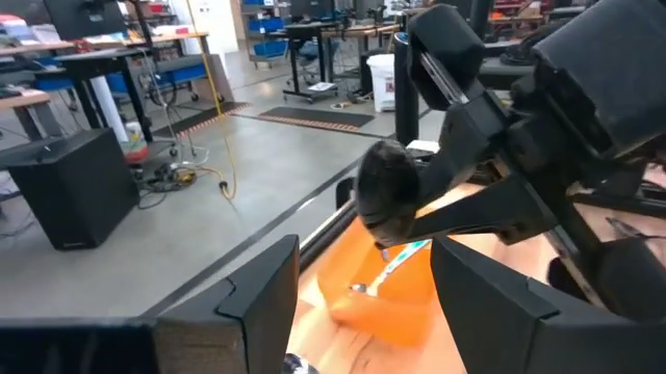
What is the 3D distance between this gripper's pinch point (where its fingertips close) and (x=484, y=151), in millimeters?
91

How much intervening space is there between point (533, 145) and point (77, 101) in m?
3.543

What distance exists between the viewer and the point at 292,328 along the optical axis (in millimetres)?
383

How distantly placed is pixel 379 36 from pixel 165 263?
4092 mm

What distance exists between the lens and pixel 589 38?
113mm

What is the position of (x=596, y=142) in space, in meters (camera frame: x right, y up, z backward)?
(0.107, 0.019, -0.137)

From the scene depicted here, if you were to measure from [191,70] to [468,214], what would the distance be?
15.200ft

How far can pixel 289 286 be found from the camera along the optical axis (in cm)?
9.0

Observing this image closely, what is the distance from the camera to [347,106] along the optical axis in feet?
14.049

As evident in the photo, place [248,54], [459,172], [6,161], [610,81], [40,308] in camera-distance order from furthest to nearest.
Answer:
[248,54] → [6,161] → [40,308] → [459,172] → [610,81]

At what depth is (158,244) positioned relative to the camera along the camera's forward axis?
1.996 m

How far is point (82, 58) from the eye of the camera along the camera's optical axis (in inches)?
97.88

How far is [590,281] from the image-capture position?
0.151 meters

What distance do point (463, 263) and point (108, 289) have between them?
2044mm

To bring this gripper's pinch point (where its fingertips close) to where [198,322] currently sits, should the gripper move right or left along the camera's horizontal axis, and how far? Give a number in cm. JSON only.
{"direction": "left", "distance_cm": 2.8}

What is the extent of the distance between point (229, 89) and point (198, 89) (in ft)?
1.410

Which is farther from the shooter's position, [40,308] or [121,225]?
[121,225]

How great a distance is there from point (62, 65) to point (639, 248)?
3.285 m

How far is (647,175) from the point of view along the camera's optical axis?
0.558 meters

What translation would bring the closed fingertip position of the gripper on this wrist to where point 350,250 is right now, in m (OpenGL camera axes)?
(0.008, -0.060, -0.327)

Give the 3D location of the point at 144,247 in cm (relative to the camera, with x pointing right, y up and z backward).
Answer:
(-113.0, -34.1, -197.4)

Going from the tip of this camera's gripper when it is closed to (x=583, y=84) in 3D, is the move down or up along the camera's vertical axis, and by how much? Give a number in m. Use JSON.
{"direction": "up", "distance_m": 0.055}

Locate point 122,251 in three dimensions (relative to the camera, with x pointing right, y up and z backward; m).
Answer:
(-1.250, -0.363, -1.956)

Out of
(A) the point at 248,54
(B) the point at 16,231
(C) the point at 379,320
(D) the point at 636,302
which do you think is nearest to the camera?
(D) the point at 636,302

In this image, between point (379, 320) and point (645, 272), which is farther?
point (379, 320)

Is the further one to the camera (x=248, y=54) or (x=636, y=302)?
(x=248, y=54)

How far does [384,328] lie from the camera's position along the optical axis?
0.350 metres
